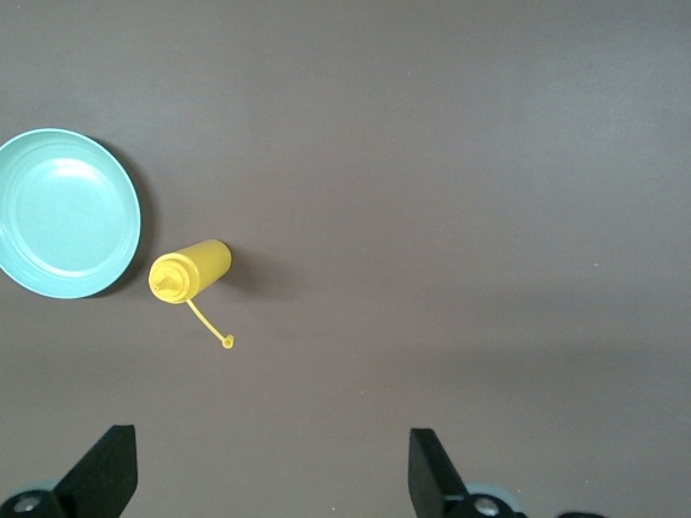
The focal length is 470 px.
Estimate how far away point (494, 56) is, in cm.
50.9
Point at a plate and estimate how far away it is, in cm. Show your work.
Position in the image: (58, 214)
Endpoints: (58, 129), (58, 298)
Size in pixels = 298 - 129 = 169 px
Physical size ~ 20.0 cm
Depth = focal length * physical size / size in pixels = 470 * 20.0 / 169 = 55.6 cm
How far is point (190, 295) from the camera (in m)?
0.43
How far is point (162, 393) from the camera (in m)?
0.60
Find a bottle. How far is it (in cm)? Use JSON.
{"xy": [189, 273], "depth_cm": 42.4}
